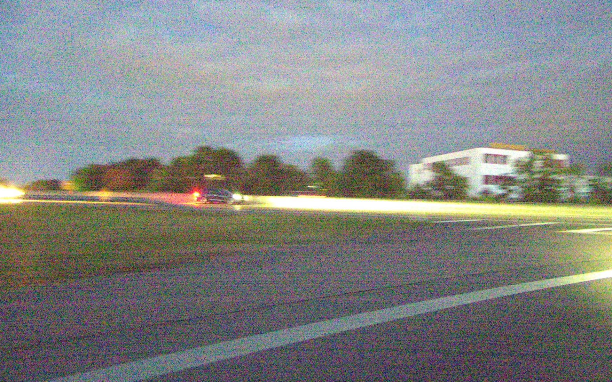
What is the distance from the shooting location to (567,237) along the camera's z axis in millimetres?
11617

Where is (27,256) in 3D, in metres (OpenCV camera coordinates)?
(-4.97, 1.13, 6.26)

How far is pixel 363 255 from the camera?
23.5 ft

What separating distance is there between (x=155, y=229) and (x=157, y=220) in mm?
2573

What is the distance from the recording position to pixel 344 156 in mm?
73889

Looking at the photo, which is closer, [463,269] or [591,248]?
[463,269]

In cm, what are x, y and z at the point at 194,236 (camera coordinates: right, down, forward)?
(-292, 113, 901)

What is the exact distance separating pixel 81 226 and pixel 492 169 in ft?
266

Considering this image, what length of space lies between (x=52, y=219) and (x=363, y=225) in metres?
11.4

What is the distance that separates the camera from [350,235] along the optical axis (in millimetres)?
10453

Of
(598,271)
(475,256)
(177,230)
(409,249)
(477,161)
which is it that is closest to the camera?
(598,271)

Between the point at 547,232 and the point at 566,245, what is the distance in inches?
172

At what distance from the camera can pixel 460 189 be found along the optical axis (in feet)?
178

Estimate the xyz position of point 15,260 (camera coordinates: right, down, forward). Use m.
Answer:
(-4.84, 1.13, 5.87)

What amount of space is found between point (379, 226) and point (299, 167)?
55.0 meters

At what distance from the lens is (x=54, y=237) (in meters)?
8.58

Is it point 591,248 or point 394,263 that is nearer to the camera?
point 394,263

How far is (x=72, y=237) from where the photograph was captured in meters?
8.54

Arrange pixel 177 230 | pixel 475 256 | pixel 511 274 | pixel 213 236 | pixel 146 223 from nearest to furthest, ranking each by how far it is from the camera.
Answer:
pixel 511 274, pixel 475 256, pixel 213 236, pixel 177 230, pixel 146 223

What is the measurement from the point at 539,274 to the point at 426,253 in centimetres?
225

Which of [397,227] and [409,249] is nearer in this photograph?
[409,249]

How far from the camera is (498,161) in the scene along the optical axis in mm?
76077

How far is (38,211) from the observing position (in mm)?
16880
